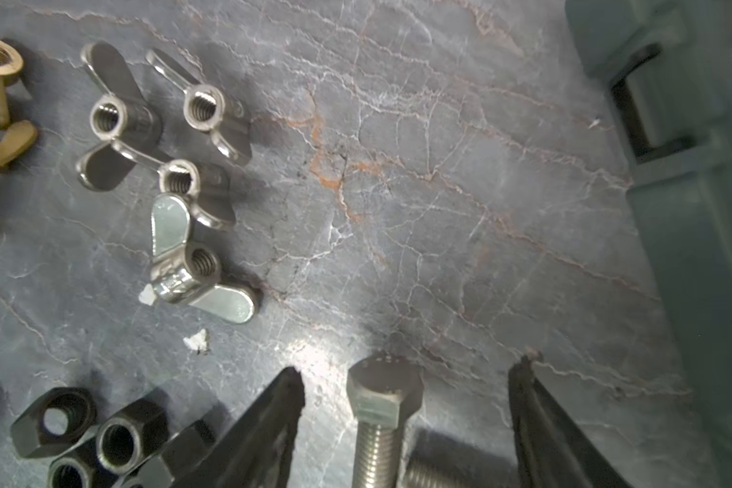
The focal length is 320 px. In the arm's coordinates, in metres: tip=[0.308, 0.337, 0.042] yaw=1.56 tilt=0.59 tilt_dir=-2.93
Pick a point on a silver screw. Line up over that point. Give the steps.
Silver screw: pixel (385, 403)
Where the gripper would land: (400, 383)
Offset right in the image ≈ -0.004 m
Offset up in the image ≈ -0.005 m
Image right, in the arm's axes = (cos(yaw), sin(yaw)) = (cos(1.56), sin(1.56)) = (0.011, 1.000)
Image up, in the arm's axes = (-sin(yaw), cos(yaw)) = (-1.000, 0.011)
Move = offset right * image right + offset up * image up = -0.004 * (0.011, 1.000) + (-0.005) * (-1.000, 0.011) = (0.005, -0.004) m
Target = tip + move = (0.308, 0.337) + (0.005, -0.004) = (0.313, 0.333) m
Length of the move = sqrt(0.005^2 + (-0.004)^2) = 0.006 m
Lined up before the move (within 0.02 m)? 0.006 < 0.02, so yes
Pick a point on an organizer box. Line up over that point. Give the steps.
Organizer box: pixel (726, 249)
Where the gripper would land: (400, 383)
Offset right in the image ≈ 0.084 m
Offset up in the image ≈ 0.039 m
Image right, in the arm's axes = (cos(yaw), sin(yaw)) = (cos(1.56), sin(1.56)) = (0.011, 1.000)
Image up, in the arm's axes = (-sin(yaw), cos(yaw)) = (-1.000, 0.011)
Move = offset right * image right + offset up * image up = 0.084 * (0.011, 1.000) + 0.039 * (-1.000, 0.011) = (-0.038, 0.084) m
Target = tip + move = (0.308, 0.337) + (-0.038, 0.084) = (0.270, 0.421) m
Length of the move = sqrt((-0.038)^2 + 0.084^2) = 0.092 m
Lined up before the move (within 0.02 m)? 0.092 >= 0.02, so no
